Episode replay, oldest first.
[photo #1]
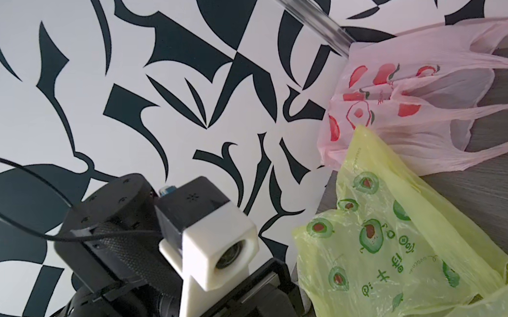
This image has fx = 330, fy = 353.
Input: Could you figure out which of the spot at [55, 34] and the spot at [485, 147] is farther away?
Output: The spot at [55, 34].
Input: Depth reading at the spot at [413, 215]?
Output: Roughly 45.4 centimetres.
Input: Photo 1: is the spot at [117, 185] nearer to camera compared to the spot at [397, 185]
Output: Yep.
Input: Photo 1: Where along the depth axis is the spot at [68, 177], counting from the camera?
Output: Roughly 63.4 centimetres.
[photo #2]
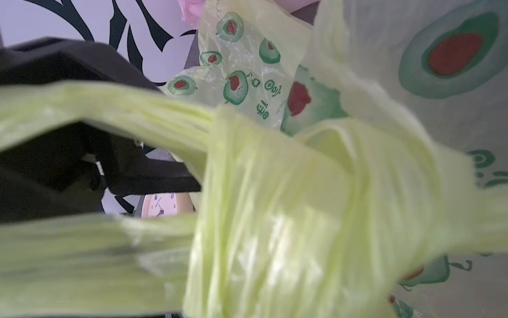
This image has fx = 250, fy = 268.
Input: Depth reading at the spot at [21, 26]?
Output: Roughly 40.3 centimetres.
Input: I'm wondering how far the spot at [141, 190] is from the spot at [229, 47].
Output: Roughly 36.0 centimetres.
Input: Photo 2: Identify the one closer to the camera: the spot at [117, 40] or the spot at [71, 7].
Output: The spot at [71, 7].
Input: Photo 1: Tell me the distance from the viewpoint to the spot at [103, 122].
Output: Roughly 64.5 centimetres.
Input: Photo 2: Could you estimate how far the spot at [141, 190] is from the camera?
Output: Roughly 11.7 centimetres.
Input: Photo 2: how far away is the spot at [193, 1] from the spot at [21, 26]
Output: Roughly 30.2 centimetres.
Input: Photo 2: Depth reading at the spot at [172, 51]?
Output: Roughly 60.0 centimetres.
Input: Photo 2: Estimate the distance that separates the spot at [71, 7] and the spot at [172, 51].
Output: Roughly 20.9 centimetres.
